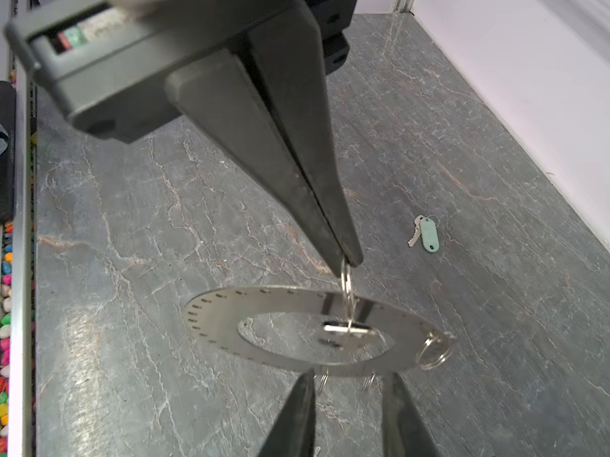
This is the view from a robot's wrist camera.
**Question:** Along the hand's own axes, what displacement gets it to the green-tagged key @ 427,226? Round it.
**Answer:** Right by 4 inches, down by 5 inches, forward by 13 inches

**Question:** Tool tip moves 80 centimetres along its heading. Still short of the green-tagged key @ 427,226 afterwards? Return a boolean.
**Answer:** False

